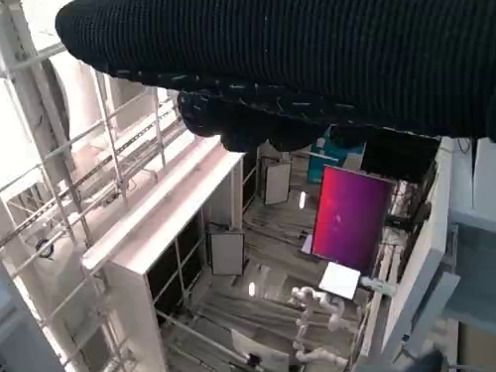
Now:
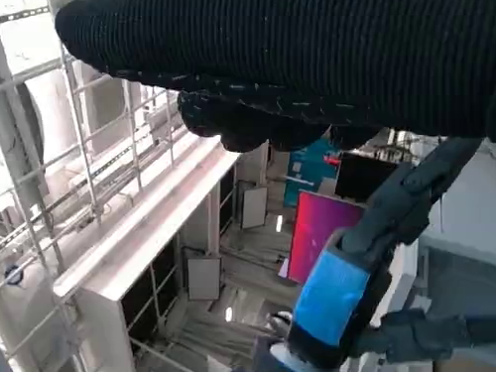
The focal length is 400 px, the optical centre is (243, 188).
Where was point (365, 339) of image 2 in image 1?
moved
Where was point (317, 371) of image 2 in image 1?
moved
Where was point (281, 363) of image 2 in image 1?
moved
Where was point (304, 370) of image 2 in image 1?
moved
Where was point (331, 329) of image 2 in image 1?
moved
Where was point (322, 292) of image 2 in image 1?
moved
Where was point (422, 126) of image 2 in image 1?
on the gripper
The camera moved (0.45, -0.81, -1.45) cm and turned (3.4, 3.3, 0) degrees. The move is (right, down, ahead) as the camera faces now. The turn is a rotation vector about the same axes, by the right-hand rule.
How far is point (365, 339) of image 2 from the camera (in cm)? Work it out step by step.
In image 1: it moved, so can't triangulate
Depth ~ 24.2 cm
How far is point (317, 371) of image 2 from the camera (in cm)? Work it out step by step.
In image 1: it moved, so can't triangulate
Depth ~ 23.5 cm
